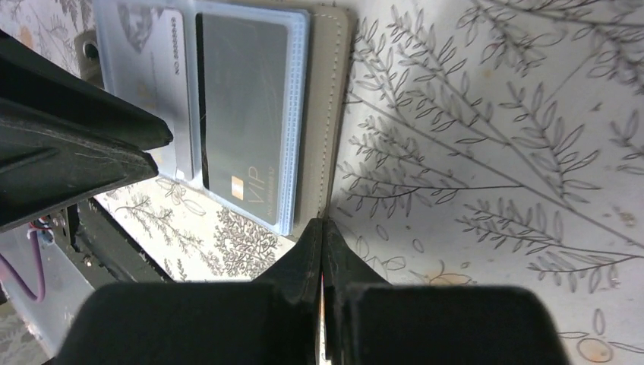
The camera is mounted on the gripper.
<question>For point (443, 77) and point (121, 152), whose distance to the camera is larger? Answer in a sentence.</question>
<answer>Point (121, 152) is the farther one.</answer>
<question>I want to know how far point (446, 252) is from the camera. Tell me briefly.</question>
<answer>12.5 cm.</answer>
<question>If I'm looking through this camera, how far away is point (189, 195)? Answer in a sentence.</question>
<answer>The camera is 20.7 cm from point (189, 195).</answer>
<question>Checking: how far is point (276, 65) from my camera right now? Answer in a sentence.</question>
<answer>The depth is 12.6 cm.</answer>
<question>What distance is there between point (121, 152) and point (446, 252)? Tell me briefly.</question>
<answer>13.7 cm</answer>
<question>Which sits in front relative to the camera, point (455, 272) or point (51, 335)? Answer in a sentence.</question>
<answer>Point (455, 272) is closer to the camera.</answer>
